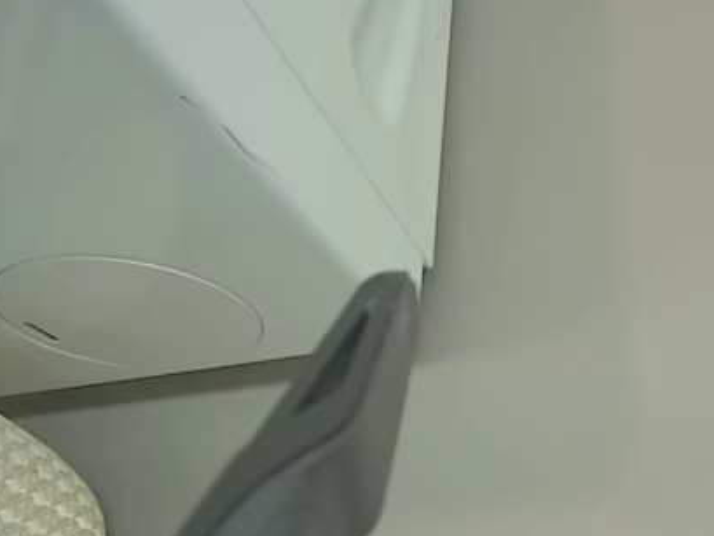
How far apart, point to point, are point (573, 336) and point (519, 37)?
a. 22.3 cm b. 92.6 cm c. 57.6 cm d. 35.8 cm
a. 22.3 cm
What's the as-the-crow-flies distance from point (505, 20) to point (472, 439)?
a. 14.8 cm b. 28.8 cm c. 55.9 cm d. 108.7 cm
b. 28.8 cm
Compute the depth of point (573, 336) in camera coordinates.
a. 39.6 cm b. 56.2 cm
a. 39.6 cm
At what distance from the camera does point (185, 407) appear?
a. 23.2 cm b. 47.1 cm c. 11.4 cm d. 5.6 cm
b. 47.1 cm
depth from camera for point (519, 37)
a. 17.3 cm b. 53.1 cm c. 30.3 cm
b. 53.1 cm
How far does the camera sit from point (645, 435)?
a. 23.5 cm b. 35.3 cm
b. 35.3 cm
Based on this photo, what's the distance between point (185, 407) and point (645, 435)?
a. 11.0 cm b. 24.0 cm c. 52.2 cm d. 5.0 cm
b. 24.0 cm
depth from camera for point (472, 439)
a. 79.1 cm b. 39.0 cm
b. 39.0 cm
